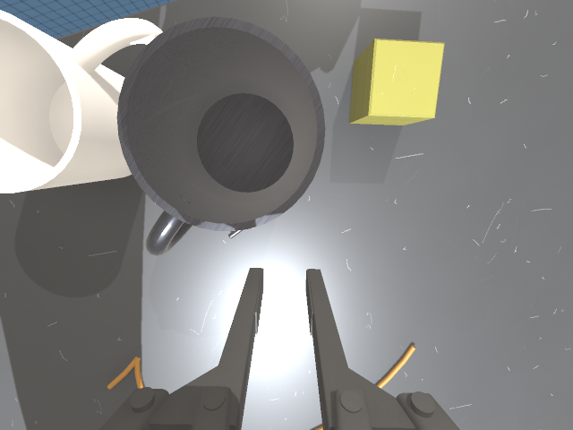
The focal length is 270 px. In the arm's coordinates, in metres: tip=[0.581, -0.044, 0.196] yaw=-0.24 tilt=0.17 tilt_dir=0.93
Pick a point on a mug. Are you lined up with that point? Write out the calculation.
Mug: pixel (218, 127)
Going straight down, the gripper lands at: (277, 222)
Error right in the picture ≈ -0.041 m
Error up in the picture ≈ 0.068 m
Picture right, in the arm's axes = (cos(yaw), sin(yaw)) = (cos(-0.24), sin(-0.24)) = (0.971, -0.238)
Picture up, in the arm's axes = (-sin(yaw), cos(yaw)) = (0.238, 0.971)
Move = error right × picture right + error up × picture up = -0.041 × (0.971, -0.238) + 0.068 × (0.238, 0.971) = (-0.024, 0.076) m
Target = tip + move = (0.581, -0.044) + (-0.024, 0.076) = (0.557, 0.032) m
Distance to move = √((-0.024)² + 0.076²) = 0.080 m
Lined up (within 0.02 m)? 0.080 ≥ 0.02, so no
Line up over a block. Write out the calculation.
Block: pixel (396, 82)
Going straight down, the gripper lands at: (277, 222)
Error right in the picture ≈ 0.065 m
Error up in the picture ≈ 0.091 m
Picture right, in the arm's axes = (cos(yaw), sin(yaw)) = (cos(-0.24), sin(-0.24)) = (0.971, -0.238)
Picture up, in the arm's axes = (-sin(yaw), cos(yaw)) = (0.238, 0.971)
Move = error right × picture right + error up × picture up = 0.065 × (0.971, -0.238) + 0.091 × (0.238, 0.971) = (0.085, 0.073) m
Target = tip + move = (0.581, -0.044) + (0.085, 0.073) = (0.666, 0.029) m
Distance to move = √(0.085² + 0.073²) = 0.112 m
Lined up before the move (within 0.02 m)? 0.112 ≥ 0.02, so no
